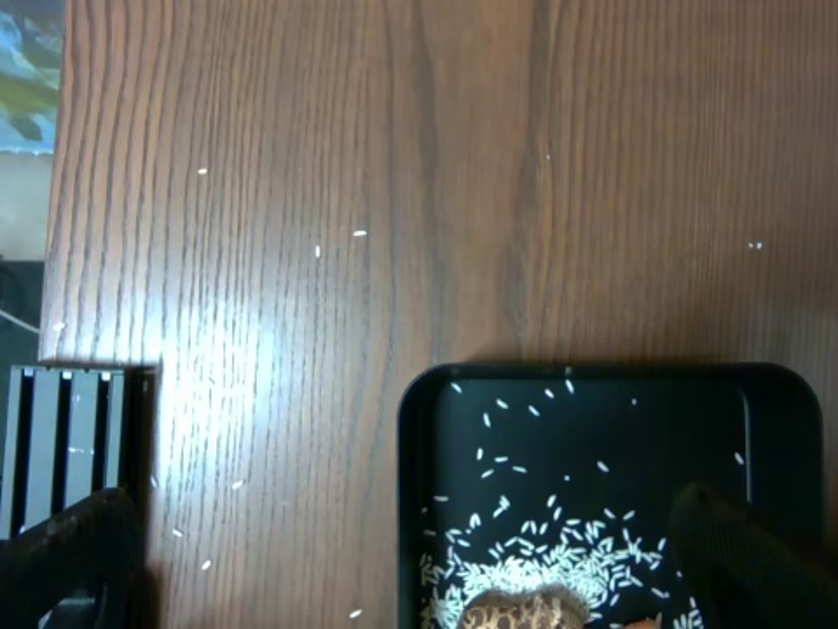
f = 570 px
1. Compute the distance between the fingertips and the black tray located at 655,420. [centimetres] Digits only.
23.1
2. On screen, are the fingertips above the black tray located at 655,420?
no
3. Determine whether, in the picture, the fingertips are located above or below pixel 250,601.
above
